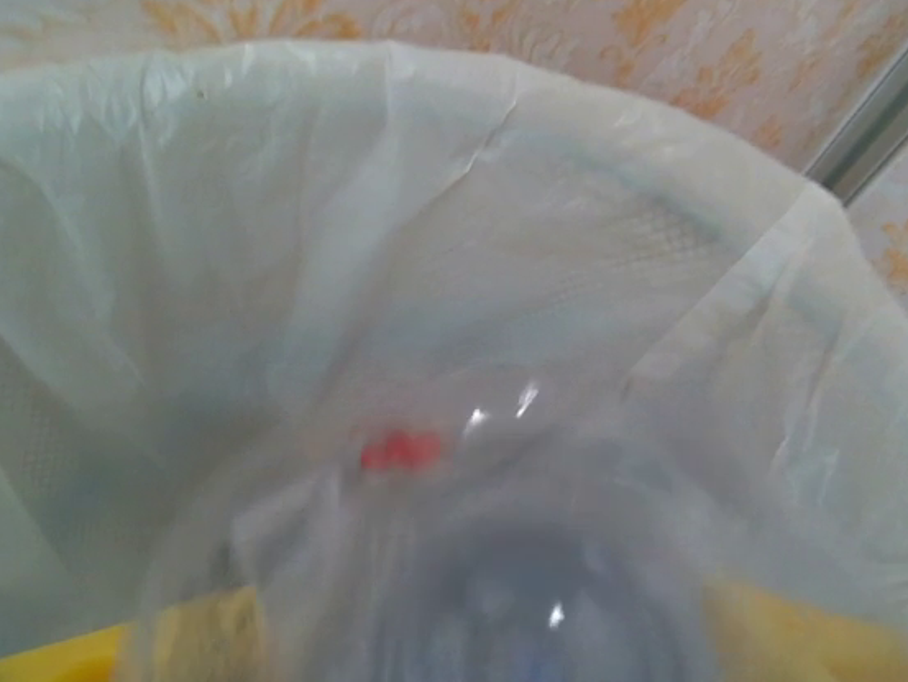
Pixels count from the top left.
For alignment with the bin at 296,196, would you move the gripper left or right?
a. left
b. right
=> a
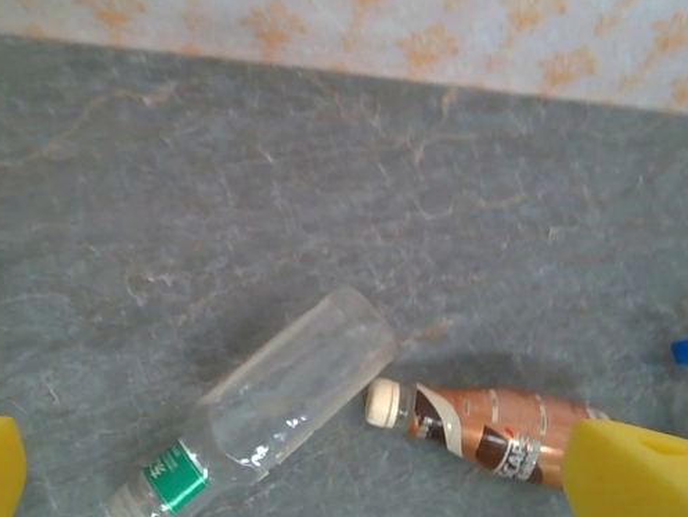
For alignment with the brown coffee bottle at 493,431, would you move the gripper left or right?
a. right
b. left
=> a
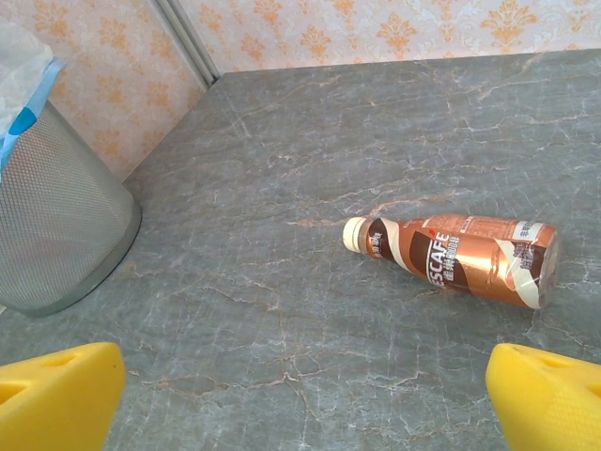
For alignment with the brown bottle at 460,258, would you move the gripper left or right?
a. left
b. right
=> b
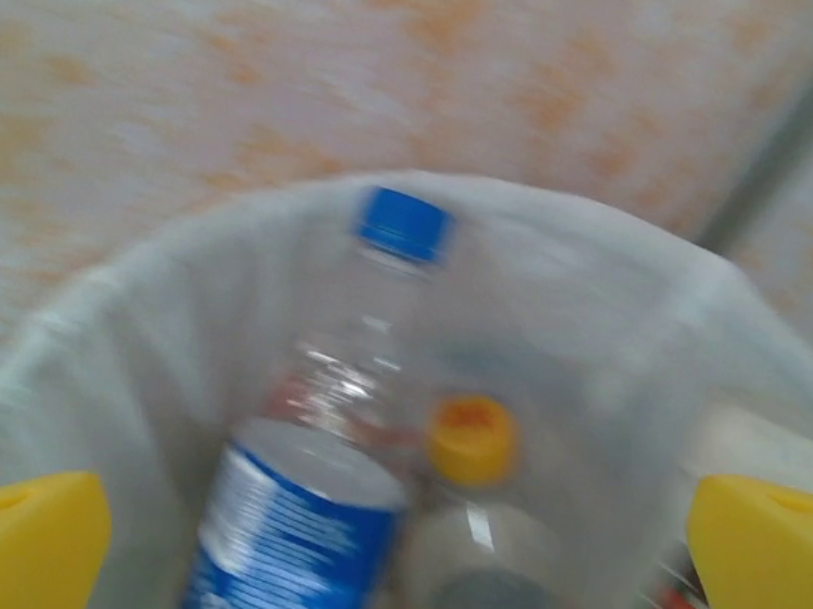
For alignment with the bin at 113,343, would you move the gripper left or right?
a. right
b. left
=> b
